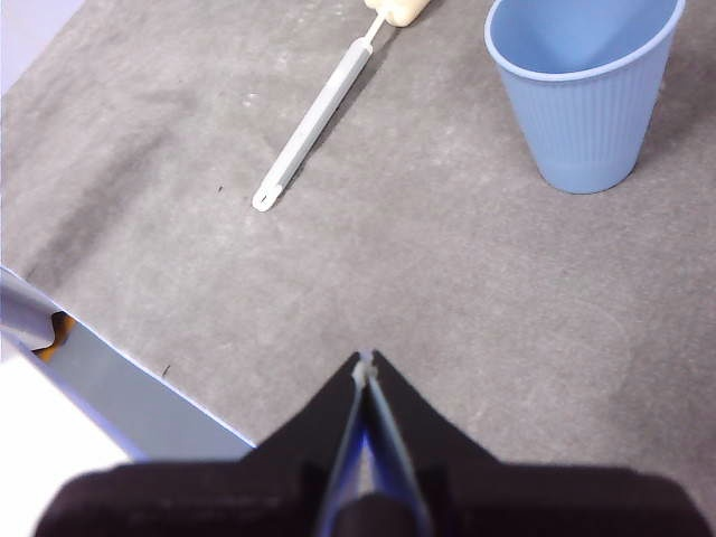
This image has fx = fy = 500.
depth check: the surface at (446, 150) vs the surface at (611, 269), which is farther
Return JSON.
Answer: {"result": "surface at (446, 150)"}
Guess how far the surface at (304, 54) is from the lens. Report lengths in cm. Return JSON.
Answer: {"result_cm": 46.9}
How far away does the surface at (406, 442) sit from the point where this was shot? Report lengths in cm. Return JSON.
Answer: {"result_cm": 8.6}
